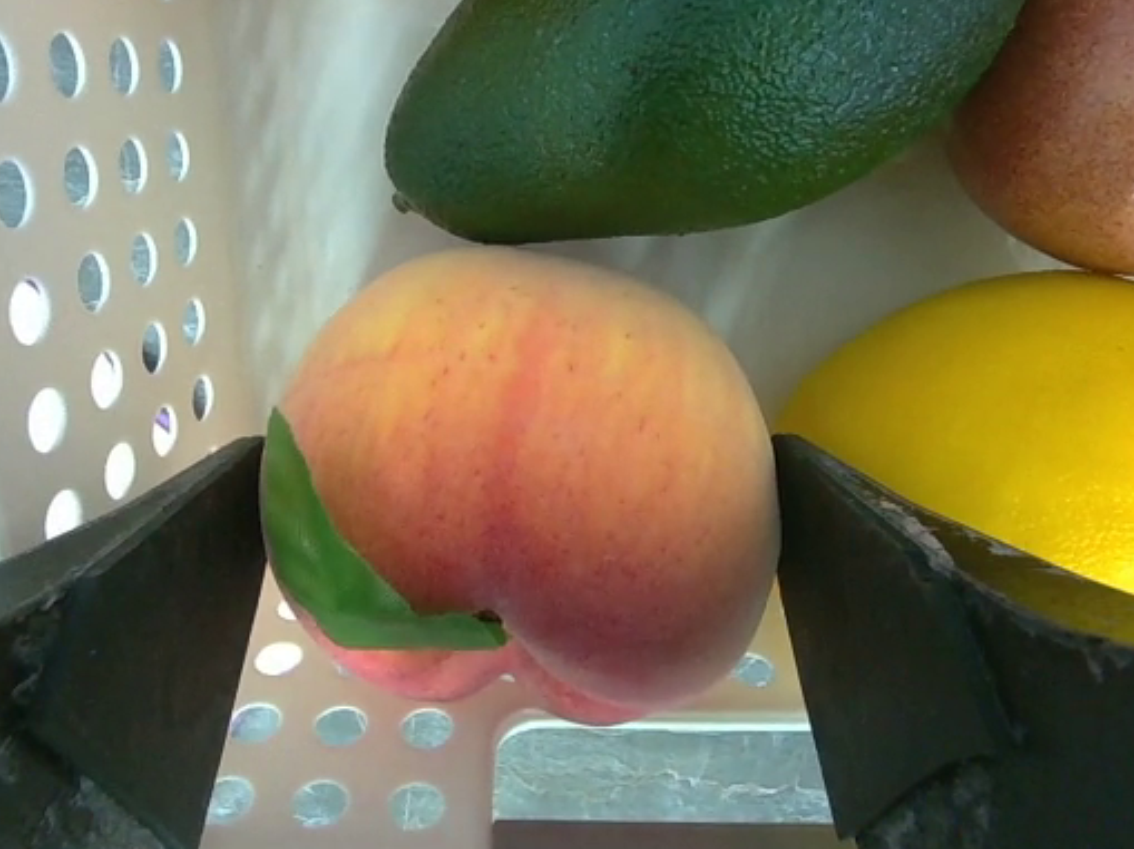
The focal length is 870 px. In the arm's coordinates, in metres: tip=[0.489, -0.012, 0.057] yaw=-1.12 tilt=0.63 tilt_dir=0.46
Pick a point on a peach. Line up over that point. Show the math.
Peach: pixel (540, 433)
Where the gripper would land: (516, 454)
Error right in the picture: about 0.004 m
Error up in the picture: about 0.017 m
Picture right, in the arm's axes = (cos(yaw), sin(yaw)) = (cos(-1.12), sin(-1.12)) = (0.436, -0.900)
Picture up, in the arm's axes = (-sin(yaw), cos(yaw)) = (0.900, 0.436)
Move = error right * picture right + error up * picture up = 0.004 * (0.436, -0.900) + 0.017 * (0.900, 0.436) = (0.017, 0.004) m
Goal = tip + move = (0.489, -0.012) + (0.017, 0.004) = (0.506, -0.008) m
Distance to move = sqrt(0.017^2 + 0.004^2) = 0.017 m
Lined up to begin with (within 0.02 m)? 0.017 < 0.02, so yes
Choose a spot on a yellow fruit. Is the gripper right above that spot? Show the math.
Yellow fruit: pixel (1030, 433)
Where the gripper would land: (516, 454)
Error right in the picture: about 0.078 m
Error up in the picture: about 0.010 m
Picture right, in the arm's axes = (cos(yaw), sin(yaw)) = (cos(-1.12), sin(-1.12)) = (0.436, -0.900)
Picture up, in the arm's axes = (-sin(yaw), cos(yaw)) = (0.900, 0.436)
Move = error right * picture right + error up * picture up = 0.078 * (0.436, -0.900) + 0.010 * (0.900, 0.436) = (0.043, -0.066) m
Goal = tip + move = (0.489, -0.012) + (0.043, -0.066) = (0.532, -0.078) m
Distance to move = sqrt(0.043^2 + (-0.066)^2) = 0.079 m
Lined up (within 0.02 m)? 0.079 >= 0.02, so no
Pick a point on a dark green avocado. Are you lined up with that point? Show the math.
Dark green avocado: pixel (740, 21)
Where the gripper would land: (516, 454)
Error right in the picture: about 0.030 m
Error up in the picture: about 0.068 m
Picture right, in the arm's axes = (cos(yaw), sin(yaw)) = (cos(-1.12), sin(-1.12)) = (0.436, -0.900)
Picture up, in the arm's axes = (-sin(yaw), cos(yaw)) = (0.900, 0.436)
Move = error right * picture right + error up * picture up = 0.030 * (0.436, -0.900) + 0.068 * (0.900, 0.436) = (0.074, 0.003) m
Goal = tip + move = (0.489, -0.012) + (0.074, 0.003) = (0.563, -0.009) m
Distance to move = sqrt(0.074^2 + 0.003^2) = 0.074 m
Lined up (within 0.02 m)? 0.074 >= 0.02, so no
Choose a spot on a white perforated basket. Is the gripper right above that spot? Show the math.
White perforated basket: pixel (72, 143)
Where the gripper would land: (516, 454)
Error right in the picture: about -0.059 m
Error up in the picture: about 0.053 m
Picture right, in the arm's axes = (cos(yaw), sin(yaw)) = (cos(-1.12), sin(-1.12)) = (0.436, -0.900)
Picture up, in the arm's axes = (-sin(yaw), cos(yaw)) = (0.900, 0.436)
Move = error right * picture right + error up * picture up = -0.059 * (0.436, -0.900) + 0.053 * (0.900, 0.436) = (0.022, 0.076) m
Goal = tip + move = (0.489, -0.012) + (0.022, 0.076) = (0.511, 0.064) m
Distance to move = sqrt(0.022^2 + 0.076^2) = 0.079 m
Lined up (within 0.02 m)? 0.079 >= 0.02, so no
